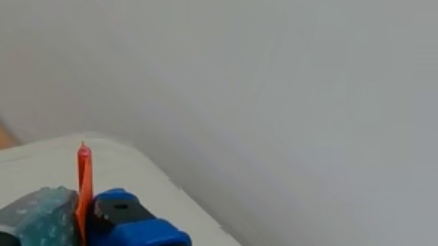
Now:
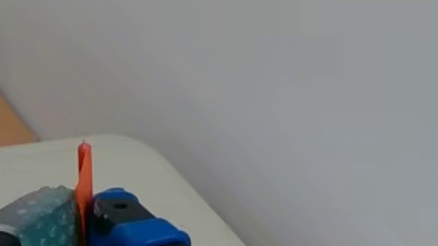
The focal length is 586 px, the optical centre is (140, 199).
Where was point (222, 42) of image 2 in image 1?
[188, 33]
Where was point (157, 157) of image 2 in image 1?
[133, 151]
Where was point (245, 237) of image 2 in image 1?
[227, 223]
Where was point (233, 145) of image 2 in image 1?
[207, 133]
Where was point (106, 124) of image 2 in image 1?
[83, 122]
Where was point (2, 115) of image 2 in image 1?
out of view
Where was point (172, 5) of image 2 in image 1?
out of view
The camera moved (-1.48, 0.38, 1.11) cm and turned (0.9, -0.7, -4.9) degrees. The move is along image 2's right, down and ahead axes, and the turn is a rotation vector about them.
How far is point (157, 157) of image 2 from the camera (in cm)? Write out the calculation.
Match in image 1: (133, 151)
Lens distortion: small
Without the rotation = (133, 151) rotated by (-0.9, 0.7, 4.9) degrees = (144, 160)
Disparity in x = 144 - 157 = -13 px
Pixels from centre = 144 - 140 = 4 px
Depth = (focal length × move right - pixels from centre × move ahead) / disparity = (586 × (-1.48) - 4 × 1.11) / (-13) = (-867.28 - 4.44) / (-13) = -871.72 / (-13) = 67.1 cm
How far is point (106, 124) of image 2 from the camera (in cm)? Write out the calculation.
Match in image 1: (83, 122)
Lens distortion: small
Without the rotation = (83, 122) rotated by (-0.9, 0.7, 4.9) degrees = (97, 127)
Disparity in x = 97 - 106 = -9 px, too small to triangulate
Estimated depth ≈ 86.7 cm
